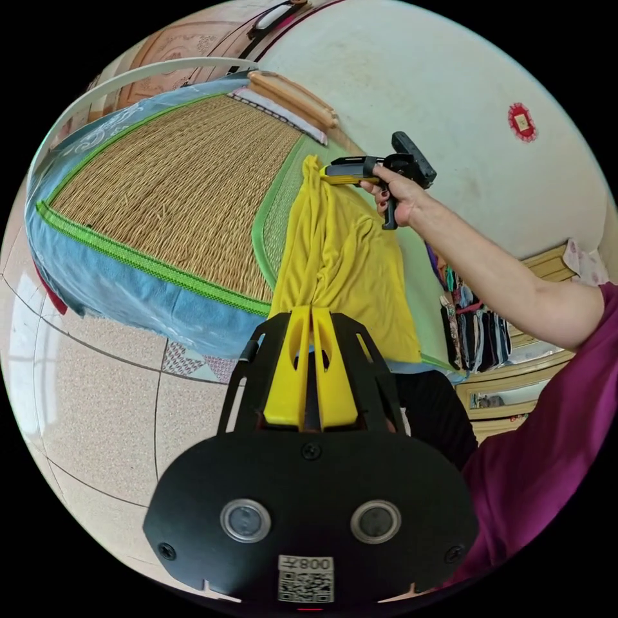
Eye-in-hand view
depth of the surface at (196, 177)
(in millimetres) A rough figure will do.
220 millimetres
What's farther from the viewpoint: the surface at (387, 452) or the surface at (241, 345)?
The surface at (241, 345)
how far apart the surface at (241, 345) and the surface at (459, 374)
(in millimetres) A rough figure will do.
1884 millimetres
